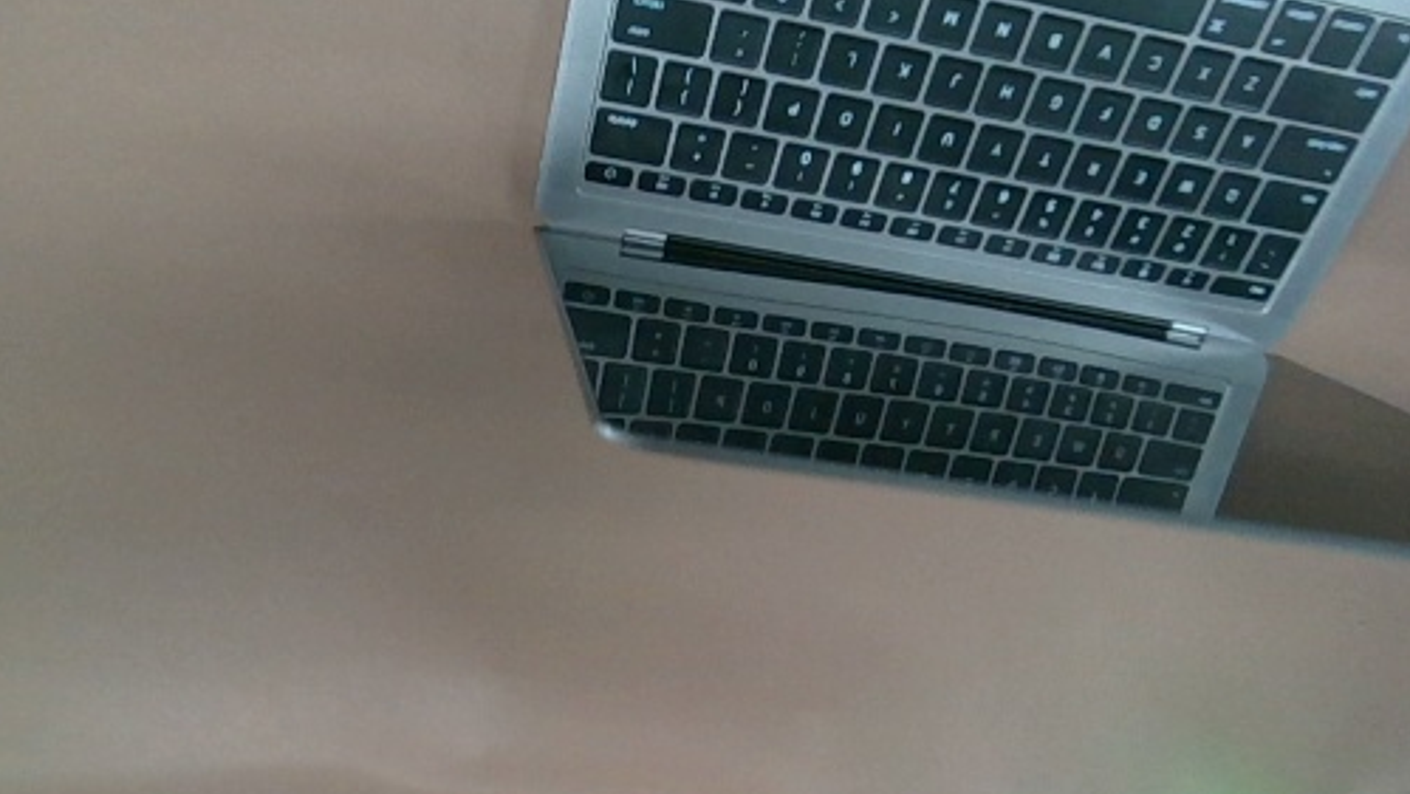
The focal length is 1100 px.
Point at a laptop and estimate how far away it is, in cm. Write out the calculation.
Position in the image: (964, 153)
Edges: (541, 179), (1377, 179)
Size in pixels = 1377 - 541 = 836 px
Physical size ≈ 30.6 cm
Depth = focal length · physical size / size in pixels = 1100 · 30.6 / 836 = 40.3 cm
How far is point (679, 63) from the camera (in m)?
0.359
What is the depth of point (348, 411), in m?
0.427
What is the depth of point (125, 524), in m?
0.449
